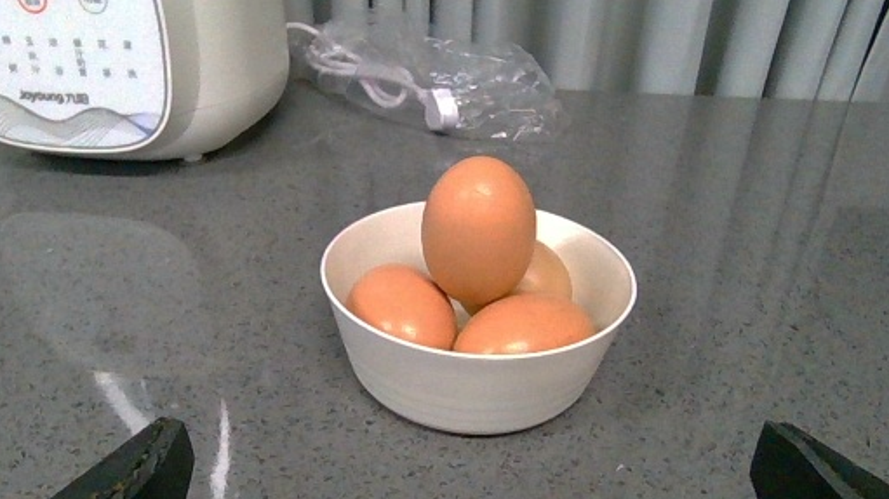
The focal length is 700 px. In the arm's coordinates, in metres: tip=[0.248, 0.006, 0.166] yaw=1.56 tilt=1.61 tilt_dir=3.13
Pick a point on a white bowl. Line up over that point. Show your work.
White bowl: pixel (477, 376)
Going straight down, the gripper lands: below the image
Offset right in the image ≈ 0.014 m
Offset up in the image ≈ 0.105 m
Image right, in the arm's axes = (cos(yaw), sin(yaw)) = (cos(1.56), sin(1.56)) = (0.011, 1.000)
Image up, in the arm's axes = (-sin(yaw), cos(yaw)) = (-1.000, 0.011)
Move = offset right × image right + offset up × image up = 0.014 × (0.011, 1.000) + 0.105 × (-1.000, 0.011) = (-0.105, 0.015) m
Target = tip + move = (0.248, 0.006) + (-0.105, 0.015) = (0.143, 0.021) m
Length of the move = √((-0.105)² + 0.015²) = 0.106 m
Lined up before moving (within 0.02 m)? 0.106 ≥ 0.02, so no
